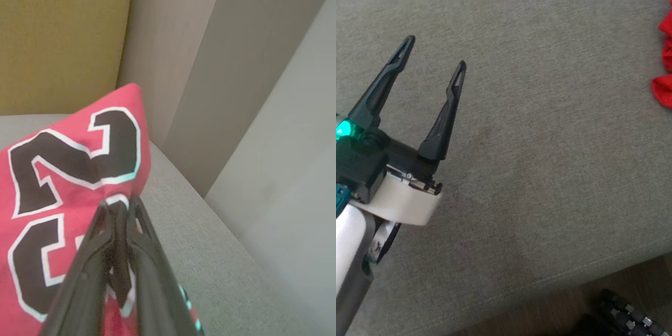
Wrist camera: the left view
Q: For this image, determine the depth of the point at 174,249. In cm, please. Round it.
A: 24 centimeters
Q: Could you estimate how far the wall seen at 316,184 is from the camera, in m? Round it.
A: 0.47 meters
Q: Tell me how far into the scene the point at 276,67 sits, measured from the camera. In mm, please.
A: 495 millimeters
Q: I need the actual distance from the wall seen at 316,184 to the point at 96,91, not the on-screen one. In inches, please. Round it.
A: 18 inches
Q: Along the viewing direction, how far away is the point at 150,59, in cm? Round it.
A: 46 centimeters
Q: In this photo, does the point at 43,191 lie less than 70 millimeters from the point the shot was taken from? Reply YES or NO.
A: NO
